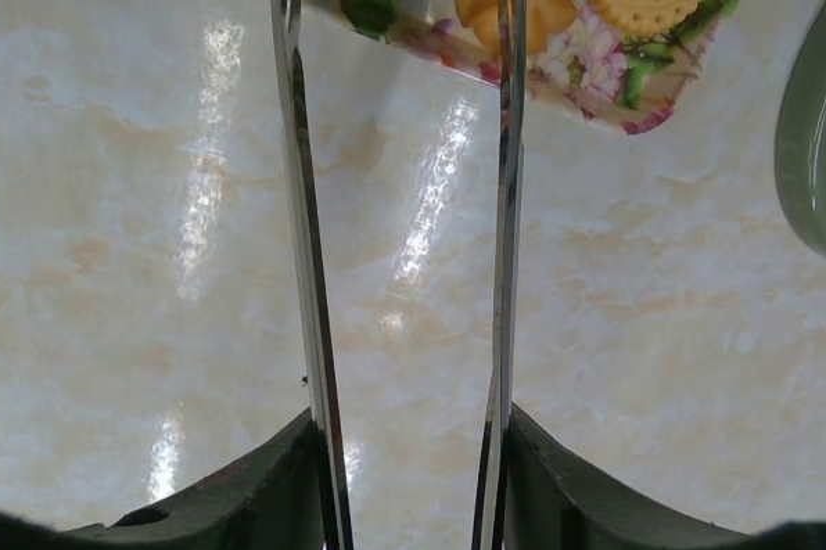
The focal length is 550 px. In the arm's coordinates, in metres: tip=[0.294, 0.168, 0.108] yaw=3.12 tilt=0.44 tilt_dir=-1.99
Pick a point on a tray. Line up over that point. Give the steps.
Tray: pixel (606, 76)
Spot straight below the gripper: (378, 285)
Error right in the image: about 0.087 m
Error up in the image: about 0.082 m
Image right, in the arm's axes = (cos(yaw), sin(yaw)) = (cos(3.12), sin(3.12)) = (-1.000, 0.022)
Image up, in the arm's axes = (-sin(yaw), cos(yaw)) = (-0.022, -1.000)
Move = error right * image right + error up * image up = 0.087 * (-1.000, 0.022) + 0.082 * (-0.022, -1.000) = (-0.089, -0.080) m
Goal = tip + move = (0.294, 0.168) + (-0.089, -0.080) = (0.205, 0.088) m
Distance to move = sqrt((-0.089)^2 + (-0.080)^2) = 0.120 m
Lined up already (within 0.02 m)? 0.120 >= 0.02, so no
